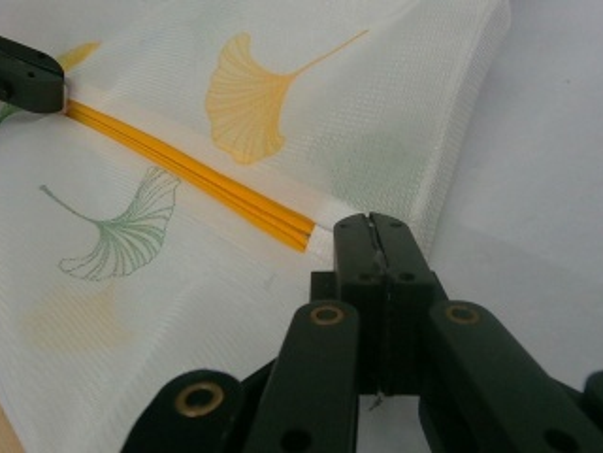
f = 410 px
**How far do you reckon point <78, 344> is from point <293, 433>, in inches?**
5.1 in

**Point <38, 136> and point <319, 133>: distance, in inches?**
6.6 in

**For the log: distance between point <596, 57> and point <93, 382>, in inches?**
7.1 in

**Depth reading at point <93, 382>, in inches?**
5.6 in

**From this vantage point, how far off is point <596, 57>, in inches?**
4.1 in

